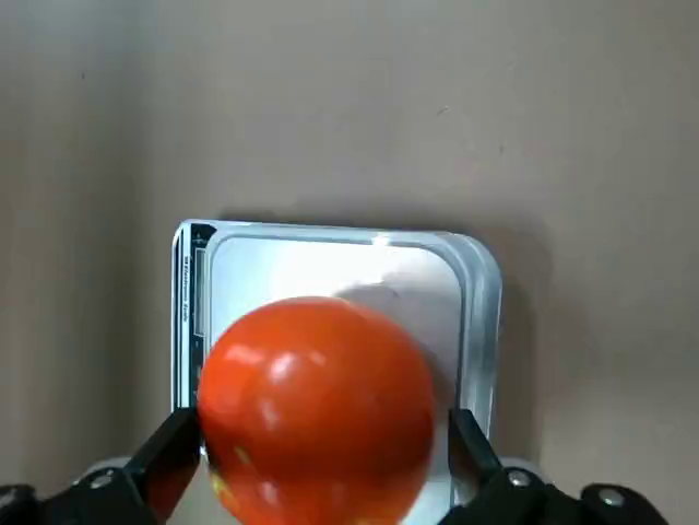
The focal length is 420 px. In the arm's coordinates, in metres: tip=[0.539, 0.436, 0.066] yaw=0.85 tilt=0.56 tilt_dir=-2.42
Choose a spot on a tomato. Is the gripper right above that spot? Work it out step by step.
Tomato: at (317, 401)
Where the gripper would land: (327, 412)
Gap right in the image ~ 0.016 m (as if seen from straight overhead; perspective puts the point's pixel left of the landing spot)
Gap up in the image ~ 0.017 m
Image right, in the arm's axes = (cos(yaw), sin(yaw)) = (cos(0.85), sin(0.85)) = (0.660, 0.751)
Image up, in the arm's axes = (-sin(yaw), cos(yaw)) = (-0.751, 0.660)
Move = gap right * image right + gap up * image up = 0.016 * (0.660, 0.751) + 0.017 * (-0.751, 0.660) = (-0.002, 0.023) m
Goal = tip + move = (0.539, 0.436) + (-0.002, 0.023) = (0.537, 0.459) m
Length of the move = sqrt((-0.002)**2 + 0.023**2) = 0.023 m
Lined up (within 0.02 m)? 0.023 >= 0.02, so no
